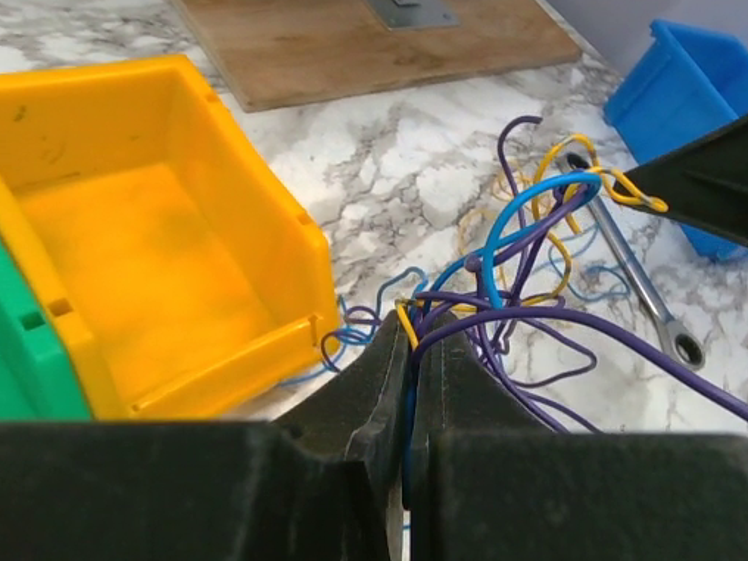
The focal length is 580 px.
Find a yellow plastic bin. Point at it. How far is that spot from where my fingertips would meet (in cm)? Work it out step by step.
Where the fingertips would meet: pixel (425, 328), depth ≈ 14.9 cm
Yellow plastic bin: pixel (175, 270), depth ≈ 32.7 cm
Forward = object depth − fingertip depth = 32.7 − 14.9 = 17.8 cm
Right of the fingertips ≈ -15.0 cm
Down from the fingertips ≈ -1.1 cm
Distance = √(forward² + right² + down²) = √(17.8² + (-15.0)² + (-1.1)²) = 23.3 cm
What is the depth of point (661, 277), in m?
0.53
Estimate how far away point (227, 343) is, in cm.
31.6
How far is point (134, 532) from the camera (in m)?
0.03
